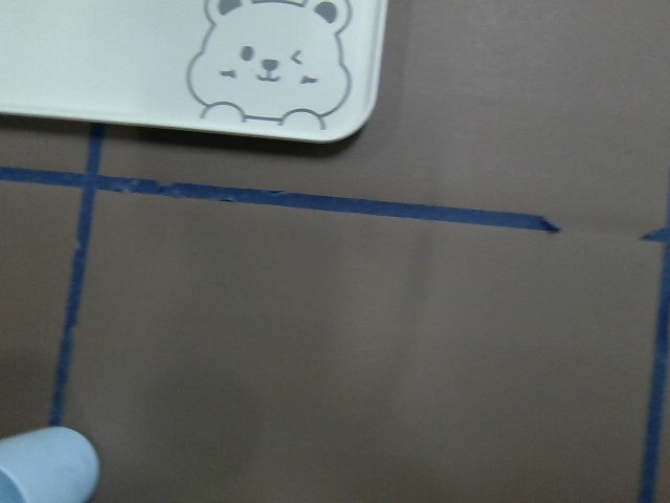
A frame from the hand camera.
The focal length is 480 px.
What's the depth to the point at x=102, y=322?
330mm
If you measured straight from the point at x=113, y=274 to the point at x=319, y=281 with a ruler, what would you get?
141mm
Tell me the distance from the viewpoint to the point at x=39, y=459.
286mm
